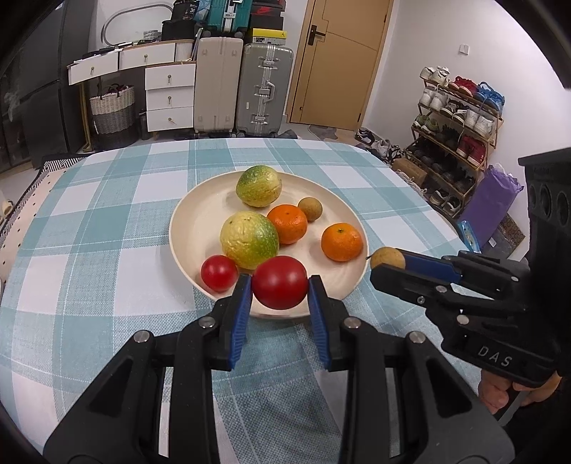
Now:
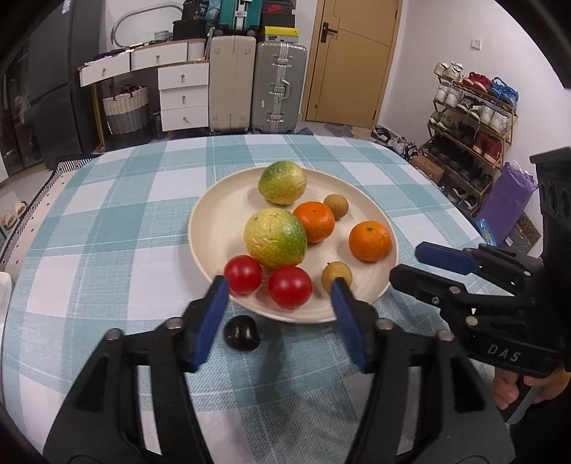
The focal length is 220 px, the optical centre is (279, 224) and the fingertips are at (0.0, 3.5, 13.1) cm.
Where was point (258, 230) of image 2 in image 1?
[233, 233]
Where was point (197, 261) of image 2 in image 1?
[177, 261]
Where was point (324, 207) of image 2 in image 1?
[296, 210]
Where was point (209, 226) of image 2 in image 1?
[189, 227]
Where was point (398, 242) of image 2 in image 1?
[370, 243]
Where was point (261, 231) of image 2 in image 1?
[235, 234]
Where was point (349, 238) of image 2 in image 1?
[321, 239]
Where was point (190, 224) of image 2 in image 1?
[170, 226]
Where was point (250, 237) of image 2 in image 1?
[225, 239]
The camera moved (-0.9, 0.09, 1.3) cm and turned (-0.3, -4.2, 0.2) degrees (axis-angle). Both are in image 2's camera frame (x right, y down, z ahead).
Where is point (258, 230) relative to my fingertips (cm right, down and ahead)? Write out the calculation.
In image 1: (233, 233)
Lens distortion: small
Without the rotation = (233, 233) rotated by (0.3, 4.2, -0.2) degrees = (250, 232)
Disparity in x = 250 - 258 = -8 px, too small to triangulate
Depth by eye ≈ 17.1 cm
Right of the camera = (x - centre x) × depth / focal length = (258 - 279) × 17.1 / 220 = -1.6 cm
Down from the camera = (y - centre y) × depth / focal length = (230 - 224) × 17.1 / 220 = 0.5 cm
From the fingertips = (right, down, depth) - fingertips = (-1.6, 0.5, 17.1) - (0.0, 3.5, 13.1) = (-1.6, -3.0, 4.0) cm
Between the fingers? no
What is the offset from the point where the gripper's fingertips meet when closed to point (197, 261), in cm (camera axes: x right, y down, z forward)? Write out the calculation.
In image 1: (177, 261)
Lens distortion: small
Without the rotation = (177, 261) rotated by (0.3, 4.2, -0.2) degrees = (196, 259)
Disparity in y = 259 - 261 = -2 px, too small to triangulate
Depth by eye ≈ 16.0 cm
Right of the camera ≈ -6.3 cm
Down from the camera ≈ 2.9 cm
From the fingertips = (right, down, depth) - fingertips = (-6.3, 2.9, 16.0) - (0.0, 3.5, 13.1) = (-6.3, -0.6, 2.9) cm
Between the fingers? no
